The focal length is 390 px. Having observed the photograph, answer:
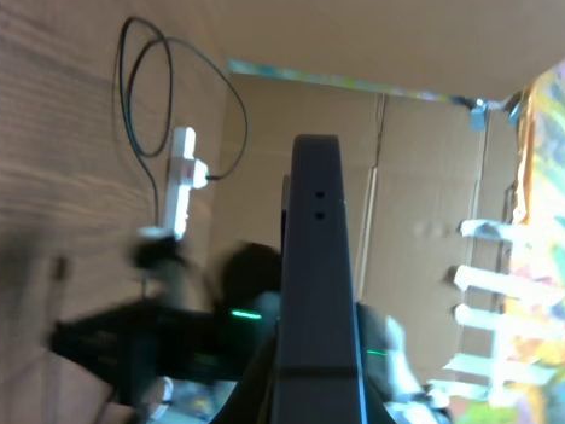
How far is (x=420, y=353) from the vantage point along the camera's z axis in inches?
43.32

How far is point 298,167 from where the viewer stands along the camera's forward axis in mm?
108

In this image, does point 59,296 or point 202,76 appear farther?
point 202,76

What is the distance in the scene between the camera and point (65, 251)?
417 mm

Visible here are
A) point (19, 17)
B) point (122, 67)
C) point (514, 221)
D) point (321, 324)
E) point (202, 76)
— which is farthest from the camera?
point (514, 221)

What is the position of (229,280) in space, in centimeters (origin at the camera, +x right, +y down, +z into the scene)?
(-3.6, 4.8, 27.6)

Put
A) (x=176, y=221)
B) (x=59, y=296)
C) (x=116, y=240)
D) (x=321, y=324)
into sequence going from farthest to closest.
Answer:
(x=176, y=221)
(x=116, y=240)
(x=59, y=296)
(x=321, y=324)

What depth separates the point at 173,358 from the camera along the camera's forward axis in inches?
12.61

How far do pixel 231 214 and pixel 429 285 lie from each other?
59.9 cm

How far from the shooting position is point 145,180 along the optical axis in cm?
60.4

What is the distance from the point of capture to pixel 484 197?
1.09 metres

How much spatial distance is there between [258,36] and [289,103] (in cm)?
24.8

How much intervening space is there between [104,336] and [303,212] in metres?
0.29

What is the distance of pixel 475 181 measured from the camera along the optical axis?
3.572ft

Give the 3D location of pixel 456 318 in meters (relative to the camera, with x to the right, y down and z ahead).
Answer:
(0.505, 0.308, 1.096)

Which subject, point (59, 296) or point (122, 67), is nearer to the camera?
point (59, 296)

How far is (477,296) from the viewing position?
1.09 metres

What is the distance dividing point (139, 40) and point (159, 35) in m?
0.07

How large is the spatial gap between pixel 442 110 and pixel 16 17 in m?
1.03

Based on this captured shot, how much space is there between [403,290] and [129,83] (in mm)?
890

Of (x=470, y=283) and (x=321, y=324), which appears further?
(x=470, y=283)

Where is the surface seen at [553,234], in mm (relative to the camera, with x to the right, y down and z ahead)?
(797, 67, 1089)

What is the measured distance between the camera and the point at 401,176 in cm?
110.0
